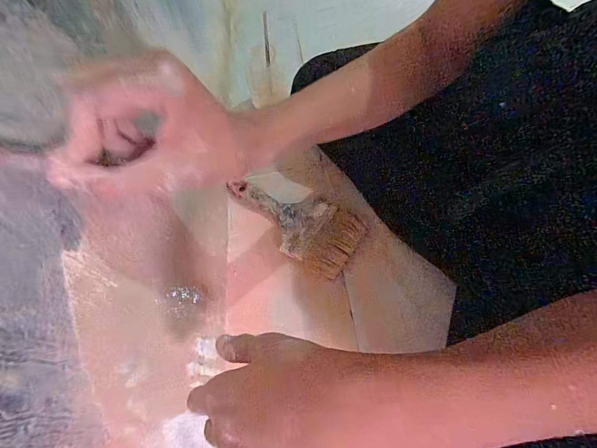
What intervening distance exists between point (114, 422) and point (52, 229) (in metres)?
0.12

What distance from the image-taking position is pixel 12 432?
0.14m

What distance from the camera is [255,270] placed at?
0.46m

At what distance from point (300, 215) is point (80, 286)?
1.004ft

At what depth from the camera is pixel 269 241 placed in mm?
470

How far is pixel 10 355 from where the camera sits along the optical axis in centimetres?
14.3

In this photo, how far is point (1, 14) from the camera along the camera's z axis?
16.0 cm

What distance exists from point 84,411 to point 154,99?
0.17 m

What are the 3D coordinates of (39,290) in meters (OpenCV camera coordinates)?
(-0.130, 0.033, 0.162)

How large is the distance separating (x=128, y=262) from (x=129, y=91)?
12.7cm

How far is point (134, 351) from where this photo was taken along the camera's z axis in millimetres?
233

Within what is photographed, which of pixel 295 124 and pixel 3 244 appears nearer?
pixel 3 244

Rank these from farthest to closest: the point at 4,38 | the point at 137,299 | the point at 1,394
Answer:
the point at 137,299 → the point at 4,38 → the point at 1,394

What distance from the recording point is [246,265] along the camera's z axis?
18.06 inches

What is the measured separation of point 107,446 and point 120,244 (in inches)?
4.88

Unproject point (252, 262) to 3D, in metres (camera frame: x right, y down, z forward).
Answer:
(-0.066, 0.055, 0.461)

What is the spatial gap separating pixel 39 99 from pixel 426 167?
378 mm

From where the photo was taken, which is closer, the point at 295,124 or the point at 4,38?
the point at 4,38

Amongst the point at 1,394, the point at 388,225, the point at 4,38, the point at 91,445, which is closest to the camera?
the point at 1,394

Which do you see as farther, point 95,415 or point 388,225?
point 388,225

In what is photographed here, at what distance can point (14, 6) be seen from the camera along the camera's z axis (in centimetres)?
16.8

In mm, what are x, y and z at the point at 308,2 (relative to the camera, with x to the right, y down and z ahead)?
(22, -490, 714)

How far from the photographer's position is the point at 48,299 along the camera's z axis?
166 mm
